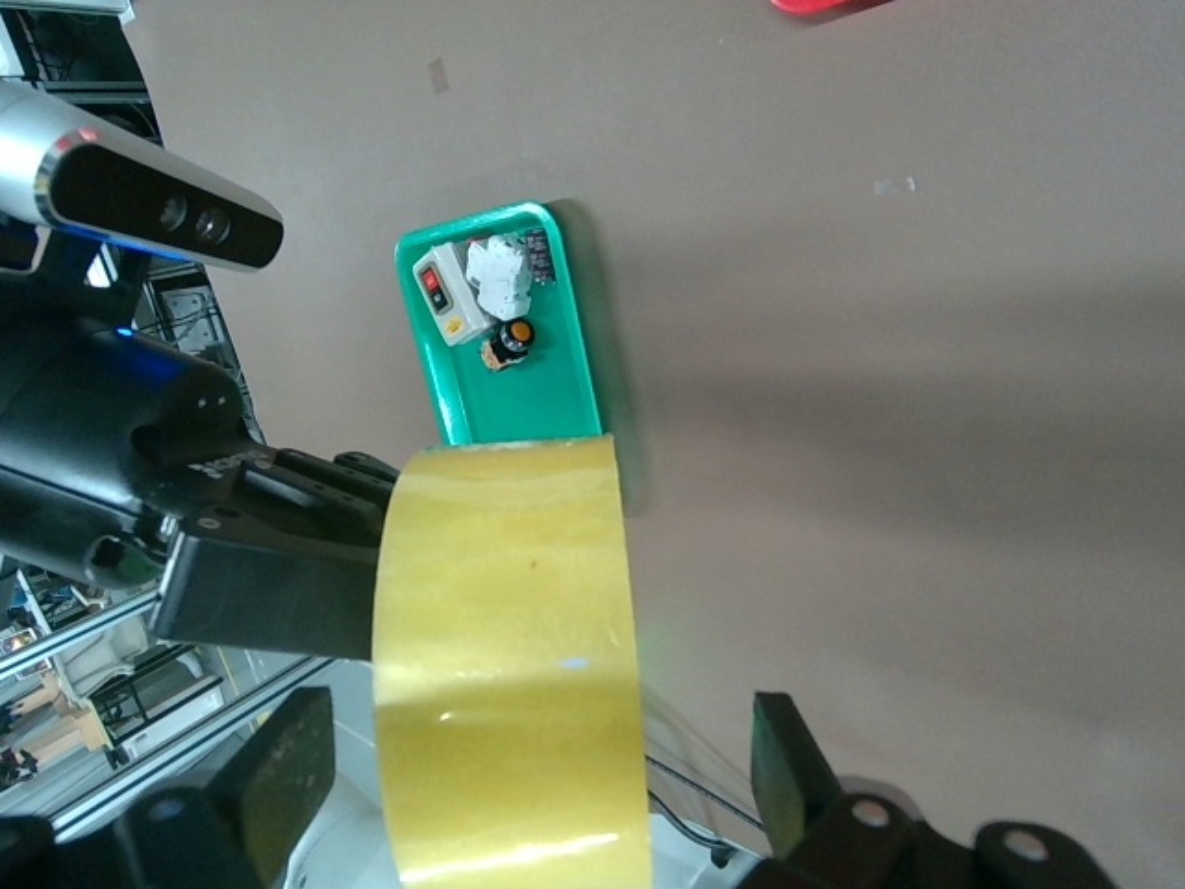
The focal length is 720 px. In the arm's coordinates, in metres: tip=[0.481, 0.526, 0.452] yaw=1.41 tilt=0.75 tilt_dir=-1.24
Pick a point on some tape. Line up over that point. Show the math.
Tape: pixel (510, 649)
Going straight down, the gripper lands at: (549, 708)
Offset right in the picture ≈ -0.001 m
Offset up in the picture ≈ 0.023 m
Picture right, in the arm's axes = (cos(yaw), sin(yaw)) = (cos(1.41), sin(1.41)) = (0.160, 0.987)
Picture up, in the arm's axes = (-sin(yaw), cos(yaw)) = (-0.987, 0.160)
Move = offset right · picture right + offset up · picture up = -0.001 · (0.160, 0.987) + 0.023 · (-0.987, 0.160) = (-0.023, 0.003) m
Target = tip + move = (0.481, 0.526) + (-0.023, 0.003) = (0.458, 0.529) m
Distance to move = √((-0.023)² + 0.003²) = 0.023 m
Already lined up (within 0.02 m)? 0.023 ≥ 0.02, so no
